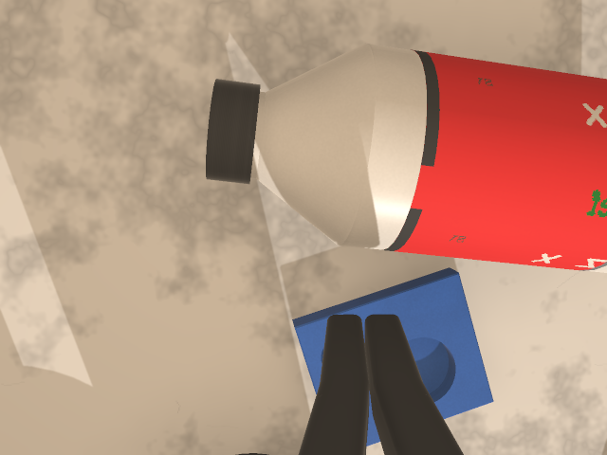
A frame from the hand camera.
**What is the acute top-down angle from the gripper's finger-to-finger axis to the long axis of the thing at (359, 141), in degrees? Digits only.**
8

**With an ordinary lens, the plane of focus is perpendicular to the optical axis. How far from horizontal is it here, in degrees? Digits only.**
9

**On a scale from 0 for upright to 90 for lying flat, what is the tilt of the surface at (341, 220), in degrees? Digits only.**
34

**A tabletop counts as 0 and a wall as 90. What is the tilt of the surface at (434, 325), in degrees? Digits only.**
0

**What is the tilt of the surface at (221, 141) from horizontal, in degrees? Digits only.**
15

